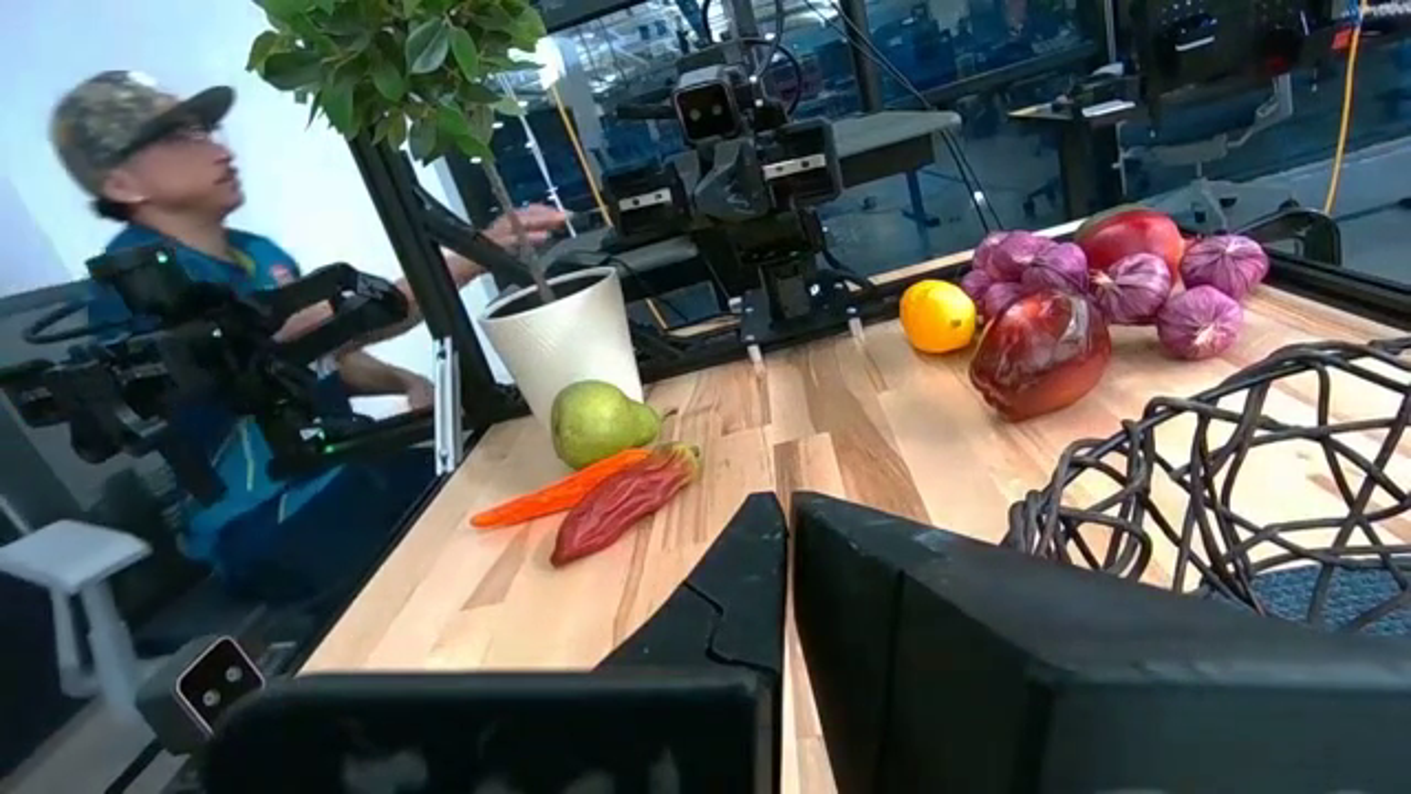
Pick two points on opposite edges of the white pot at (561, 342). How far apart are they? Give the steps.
Real span ≈ 11.2 cm
Opposite edges: (505, 365), (628, 330)
Span in the image = √((628 - 505)² + (365 - 330)²) = 128 px
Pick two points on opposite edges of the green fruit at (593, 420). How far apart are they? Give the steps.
Real span ≈ 7.5 cm
Opposite edges: (552, 435), (639, 404)
Span in the image = √((639 - 552)² + (435 - 404)²) = 92 px
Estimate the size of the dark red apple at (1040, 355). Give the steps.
Real span ≈ 9.0 cm
Opposite edges: (986, 401), (1096, 310)
Span in the image = √((1096 - 986)² + (401 - 310)²) = 143 px
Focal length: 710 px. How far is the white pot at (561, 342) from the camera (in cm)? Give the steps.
Depth = focal length × real span / span in the image = 710 × 11.2 / 128 = 62.1 cm
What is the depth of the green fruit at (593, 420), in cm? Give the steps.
Depth = focal length × real span / span in the image = 710 × 7.5 / 92 = 57.9 cm
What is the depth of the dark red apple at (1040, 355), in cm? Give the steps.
Depth = focal length × real span / span in the image = 710 × 9.0 / 143 = 44.7 cm
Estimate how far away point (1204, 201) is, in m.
3.25
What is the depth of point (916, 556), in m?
0.07
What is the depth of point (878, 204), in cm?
358.0
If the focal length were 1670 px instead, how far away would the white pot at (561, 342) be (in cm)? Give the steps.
Depth = focal length × real span / span in the image = 1670 × 11.2 / 128 = 146.1 cm
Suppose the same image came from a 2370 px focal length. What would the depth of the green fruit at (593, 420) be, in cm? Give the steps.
Depth = focal length × real span / span in the image = 2370 × 7.5 / 92 = 193.2 cm
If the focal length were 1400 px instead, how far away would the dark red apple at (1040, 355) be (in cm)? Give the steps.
Depth = focal length × real span / span in the image = 1400 × 9.0 / 143 = 88.1 cm
